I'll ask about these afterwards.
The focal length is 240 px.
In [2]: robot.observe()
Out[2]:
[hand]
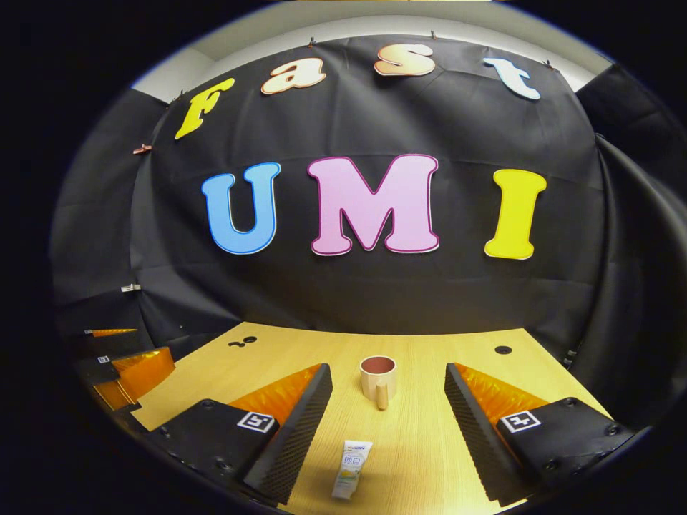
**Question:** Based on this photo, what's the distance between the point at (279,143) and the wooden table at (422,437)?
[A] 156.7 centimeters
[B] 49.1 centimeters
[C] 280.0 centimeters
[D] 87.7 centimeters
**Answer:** [D]

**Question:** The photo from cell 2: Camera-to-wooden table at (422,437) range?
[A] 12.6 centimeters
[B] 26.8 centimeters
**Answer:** [B]

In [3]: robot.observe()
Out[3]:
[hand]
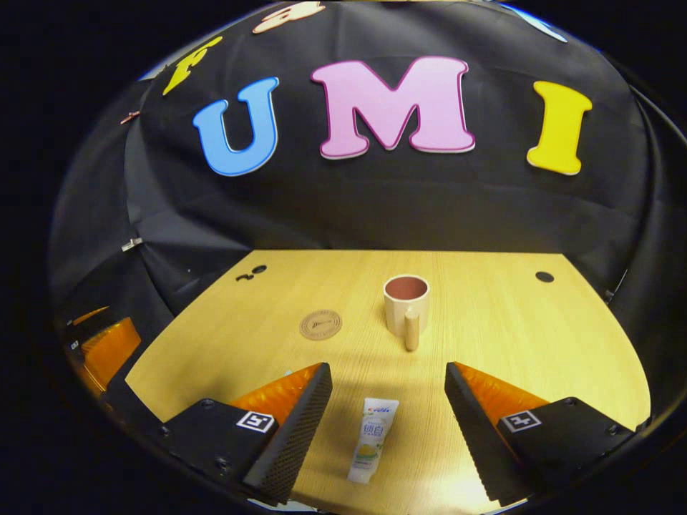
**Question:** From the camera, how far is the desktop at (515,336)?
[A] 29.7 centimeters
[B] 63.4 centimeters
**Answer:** [A]

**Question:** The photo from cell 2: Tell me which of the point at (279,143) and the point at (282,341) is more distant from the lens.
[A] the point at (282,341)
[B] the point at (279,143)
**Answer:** [A]

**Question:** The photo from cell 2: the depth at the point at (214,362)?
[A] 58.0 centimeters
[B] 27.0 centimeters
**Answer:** [A]

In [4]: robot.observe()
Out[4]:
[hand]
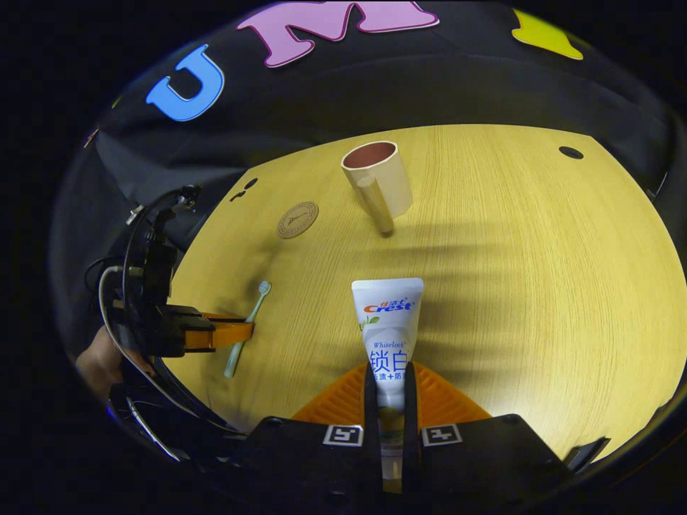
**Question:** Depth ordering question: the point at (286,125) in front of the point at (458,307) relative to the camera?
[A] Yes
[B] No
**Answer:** [B]

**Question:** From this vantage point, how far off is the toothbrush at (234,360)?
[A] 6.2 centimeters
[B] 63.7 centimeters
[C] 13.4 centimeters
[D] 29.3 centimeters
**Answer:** [D]

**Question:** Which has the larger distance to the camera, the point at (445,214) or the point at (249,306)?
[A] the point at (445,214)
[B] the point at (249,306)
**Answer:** [B]

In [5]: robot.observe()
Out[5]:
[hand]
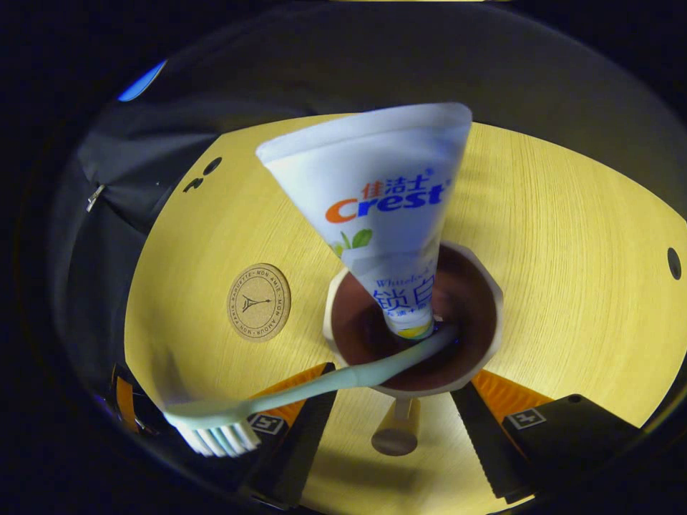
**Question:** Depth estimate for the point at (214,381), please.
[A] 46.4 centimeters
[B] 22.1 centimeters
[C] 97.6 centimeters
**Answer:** [B]

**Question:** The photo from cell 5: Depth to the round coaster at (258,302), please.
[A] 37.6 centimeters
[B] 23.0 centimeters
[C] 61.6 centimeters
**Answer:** [B]

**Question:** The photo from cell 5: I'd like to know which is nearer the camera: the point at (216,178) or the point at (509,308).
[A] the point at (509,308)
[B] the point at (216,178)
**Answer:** [A]

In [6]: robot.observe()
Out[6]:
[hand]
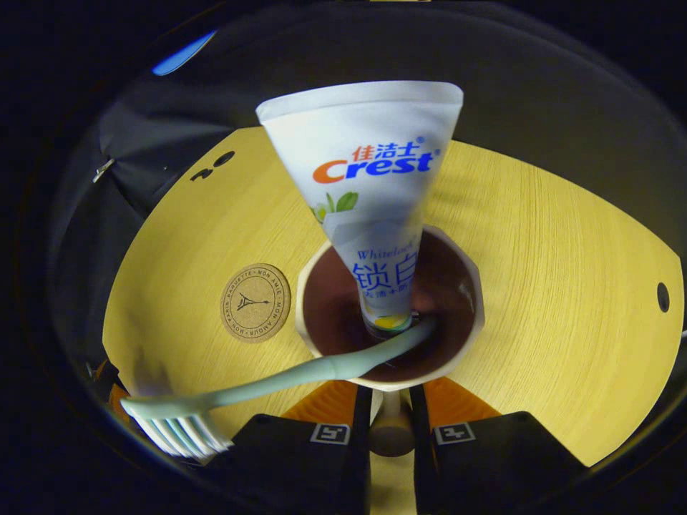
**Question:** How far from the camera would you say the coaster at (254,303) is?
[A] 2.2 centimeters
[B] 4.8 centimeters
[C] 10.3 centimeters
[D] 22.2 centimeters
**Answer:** [D]

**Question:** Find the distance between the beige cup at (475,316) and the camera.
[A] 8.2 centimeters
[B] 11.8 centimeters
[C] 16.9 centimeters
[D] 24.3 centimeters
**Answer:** [A]

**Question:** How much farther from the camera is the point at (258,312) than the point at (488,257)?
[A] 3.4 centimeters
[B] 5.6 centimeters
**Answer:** [A]

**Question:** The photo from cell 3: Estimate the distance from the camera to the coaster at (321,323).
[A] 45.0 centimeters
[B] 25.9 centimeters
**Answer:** [A]

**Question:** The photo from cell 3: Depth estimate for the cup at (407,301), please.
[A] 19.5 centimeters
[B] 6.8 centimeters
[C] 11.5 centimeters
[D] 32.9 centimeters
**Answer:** [D]

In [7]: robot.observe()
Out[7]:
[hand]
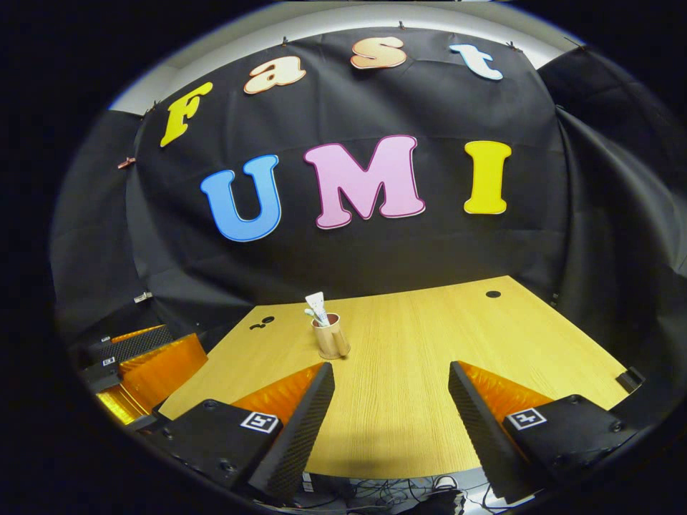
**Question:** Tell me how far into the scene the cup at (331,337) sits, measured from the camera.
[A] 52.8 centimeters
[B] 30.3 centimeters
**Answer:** [A]

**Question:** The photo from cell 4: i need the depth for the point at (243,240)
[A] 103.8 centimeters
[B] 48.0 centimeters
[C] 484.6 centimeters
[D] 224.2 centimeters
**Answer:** [B]

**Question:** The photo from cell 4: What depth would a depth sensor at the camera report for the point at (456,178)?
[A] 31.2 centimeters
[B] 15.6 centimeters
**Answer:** [A]

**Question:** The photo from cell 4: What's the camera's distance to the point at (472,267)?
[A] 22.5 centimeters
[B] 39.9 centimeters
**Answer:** [A]

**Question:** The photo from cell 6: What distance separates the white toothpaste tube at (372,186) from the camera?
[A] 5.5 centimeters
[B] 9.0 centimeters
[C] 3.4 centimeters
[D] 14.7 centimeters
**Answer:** [A]

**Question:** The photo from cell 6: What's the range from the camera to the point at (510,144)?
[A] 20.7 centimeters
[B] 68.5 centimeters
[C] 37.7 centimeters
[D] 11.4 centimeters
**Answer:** [A]

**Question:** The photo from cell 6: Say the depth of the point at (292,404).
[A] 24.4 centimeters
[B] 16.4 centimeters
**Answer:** [B]

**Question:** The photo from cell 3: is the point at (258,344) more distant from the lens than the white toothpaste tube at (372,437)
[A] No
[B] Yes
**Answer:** [B]

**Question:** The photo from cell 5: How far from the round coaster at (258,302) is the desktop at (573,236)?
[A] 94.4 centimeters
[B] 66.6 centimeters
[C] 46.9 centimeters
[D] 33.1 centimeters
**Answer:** [D]

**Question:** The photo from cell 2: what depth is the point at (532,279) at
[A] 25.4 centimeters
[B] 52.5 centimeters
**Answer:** [B]

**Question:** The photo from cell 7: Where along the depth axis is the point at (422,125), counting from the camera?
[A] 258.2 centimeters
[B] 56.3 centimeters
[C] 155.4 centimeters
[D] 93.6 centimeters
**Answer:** [B]

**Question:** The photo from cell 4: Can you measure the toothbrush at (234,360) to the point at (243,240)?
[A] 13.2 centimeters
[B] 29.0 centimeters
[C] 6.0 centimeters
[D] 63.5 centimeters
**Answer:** [B]

